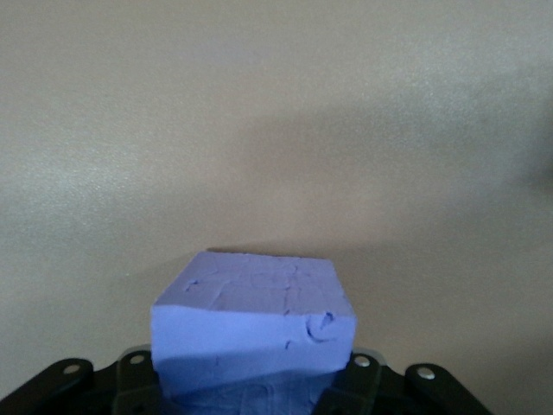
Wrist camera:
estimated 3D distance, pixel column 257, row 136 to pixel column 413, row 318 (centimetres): 11.7
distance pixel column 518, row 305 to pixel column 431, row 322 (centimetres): 4.4
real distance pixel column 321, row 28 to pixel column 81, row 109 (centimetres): 11.1
